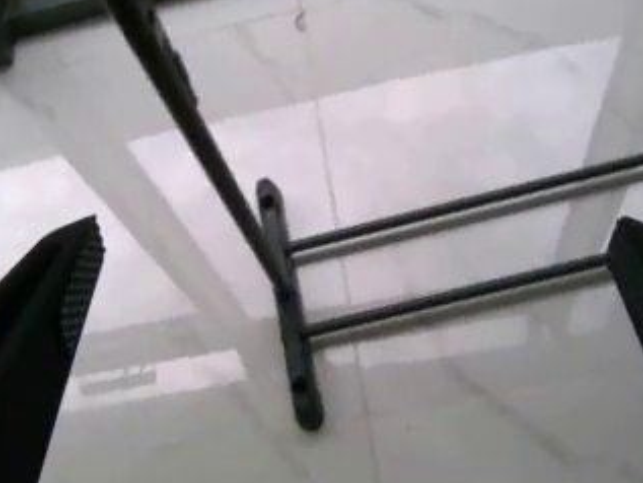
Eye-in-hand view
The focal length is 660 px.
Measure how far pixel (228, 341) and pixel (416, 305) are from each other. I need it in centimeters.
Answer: 28.0 cm
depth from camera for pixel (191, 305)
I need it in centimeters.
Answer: 100.1 cm
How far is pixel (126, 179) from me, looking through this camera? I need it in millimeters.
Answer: 1126 mm
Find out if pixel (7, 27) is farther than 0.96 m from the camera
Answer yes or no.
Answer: Yes
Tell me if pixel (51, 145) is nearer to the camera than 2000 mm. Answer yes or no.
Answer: Yes
